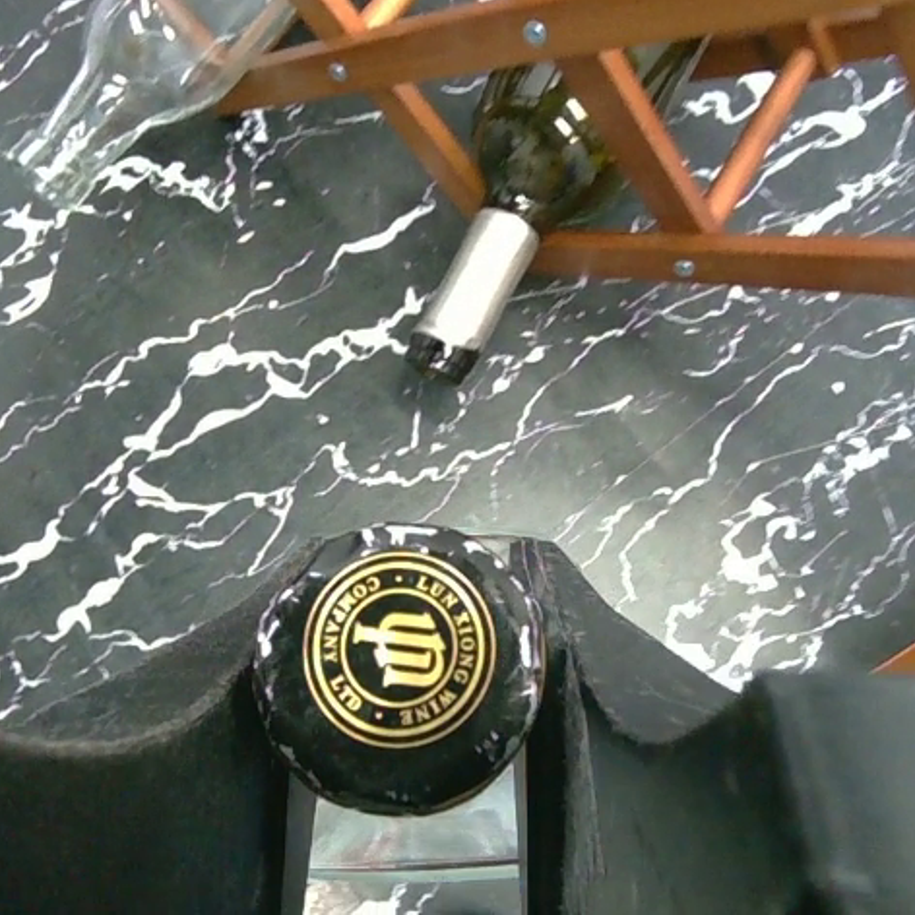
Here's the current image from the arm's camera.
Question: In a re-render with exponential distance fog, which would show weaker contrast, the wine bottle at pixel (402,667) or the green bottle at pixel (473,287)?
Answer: The green bottle

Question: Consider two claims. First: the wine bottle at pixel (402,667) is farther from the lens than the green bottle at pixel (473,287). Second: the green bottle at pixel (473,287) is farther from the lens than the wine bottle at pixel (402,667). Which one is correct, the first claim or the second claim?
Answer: The second claim

